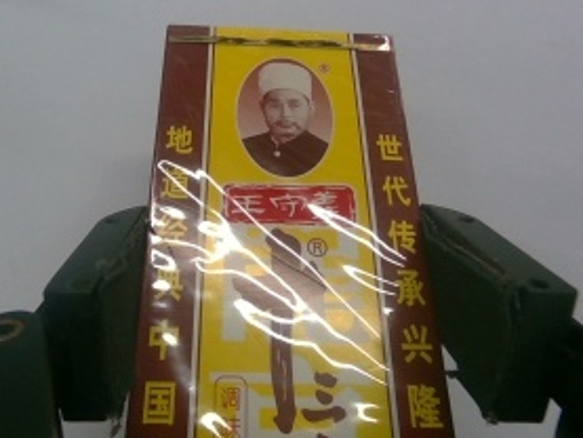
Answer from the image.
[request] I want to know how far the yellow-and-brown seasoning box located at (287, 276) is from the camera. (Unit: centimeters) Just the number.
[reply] 8.6
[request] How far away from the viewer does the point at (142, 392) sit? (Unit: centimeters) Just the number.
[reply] 7.5
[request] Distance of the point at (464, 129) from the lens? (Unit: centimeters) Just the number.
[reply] 18.7
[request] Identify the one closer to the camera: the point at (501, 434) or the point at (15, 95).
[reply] point at (501, 434)
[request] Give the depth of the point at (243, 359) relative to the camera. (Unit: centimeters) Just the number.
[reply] 7.9
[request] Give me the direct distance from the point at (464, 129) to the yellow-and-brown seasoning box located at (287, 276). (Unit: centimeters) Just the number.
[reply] 13.0
